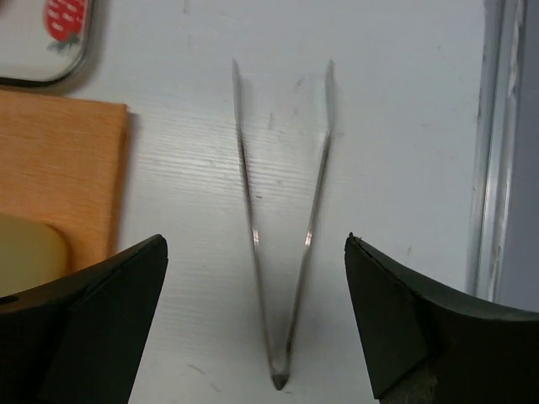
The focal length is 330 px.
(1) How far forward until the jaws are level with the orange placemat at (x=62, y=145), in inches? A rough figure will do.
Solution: Approximately 5 inches.
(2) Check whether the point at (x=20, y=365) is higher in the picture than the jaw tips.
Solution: No.
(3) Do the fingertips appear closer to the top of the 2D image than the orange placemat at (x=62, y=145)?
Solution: No.
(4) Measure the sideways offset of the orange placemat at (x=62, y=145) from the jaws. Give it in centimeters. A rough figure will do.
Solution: Best guess: 17 centimeters left.
